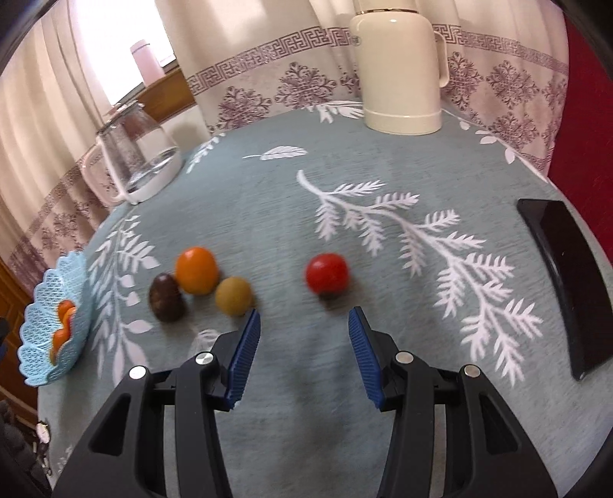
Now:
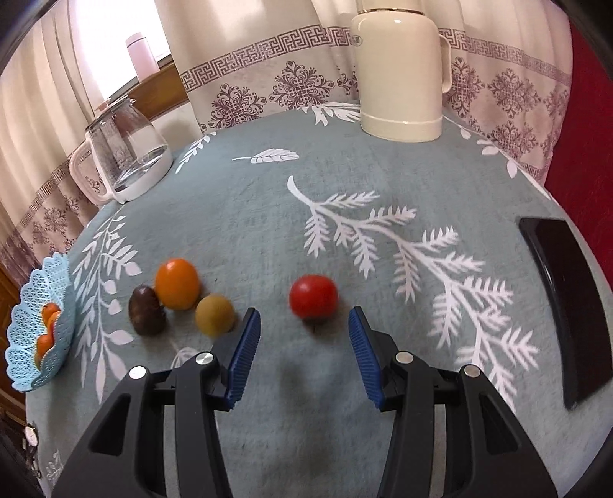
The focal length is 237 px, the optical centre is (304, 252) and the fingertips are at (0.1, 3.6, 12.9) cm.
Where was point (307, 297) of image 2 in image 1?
[321, 274]
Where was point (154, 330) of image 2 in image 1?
[174, 317]
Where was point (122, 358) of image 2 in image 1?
[141, 346]
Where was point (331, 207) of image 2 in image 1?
[340, 195]
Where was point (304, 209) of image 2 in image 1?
[314, 199]
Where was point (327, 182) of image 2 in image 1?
[335, 174]
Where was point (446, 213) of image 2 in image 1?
[447, 198]
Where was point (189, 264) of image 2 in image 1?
[208, 252]
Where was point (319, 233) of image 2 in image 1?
[329, 219]
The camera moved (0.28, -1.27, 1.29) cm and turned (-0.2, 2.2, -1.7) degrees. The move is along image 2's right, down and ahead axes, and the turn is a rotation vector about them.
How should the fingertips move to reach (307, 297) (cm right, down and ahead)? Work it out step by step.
Same point in image 1: (321, 274)
Lens distortion: small
Without the rotation = (321, 274) rotated by (0.2, -2.2, 1.7) degrees = (311, 273)
Shift in y = 273 - 297 = -24 px
Pixels from centre = 273 - 252 = 21 px
Depth = (focal length * move down - pixels from centre * move ahead) / shift = (237 * (-1.27) - 21 * 1.29) / (-24) = (-300.99 - 27.09) / (-24) = -328.08 / (-24) = 13.7 cm
Right of the camera = (x - centre x) * depth / focal length = (307 - 304) * 13.7 / 237 = 0.2 cm
Down from the camera = (y - centre y) * depth / focal length = (297 - 252) * 13.7 / 237 = 2.6 cm
From the fingertips = (right, down, depth) - fingertips = (0.2, 2.6, 13.7) - (0.1, 3.6, 12.9) = (0.1, -1.0, 0.8) cm
Between the fingers? maybe
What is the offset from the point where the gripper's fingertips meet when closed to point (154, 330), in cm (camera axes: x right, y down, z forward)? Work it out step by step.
Same point in image 1: (174, 317)
Lens distortion: too large to triangulate
Depth: about 14.8 cm
Right of the camera: about -11.5 cm
Down from the camera: about 6.0 cm
From the fingertips = (right, down, depth) - fingertips = (-11.5, 6.0, 14.8) - (0.1, 3.6, 12.9) = (-11.6, 2.4, 1.9) cm
Between the fingers? no
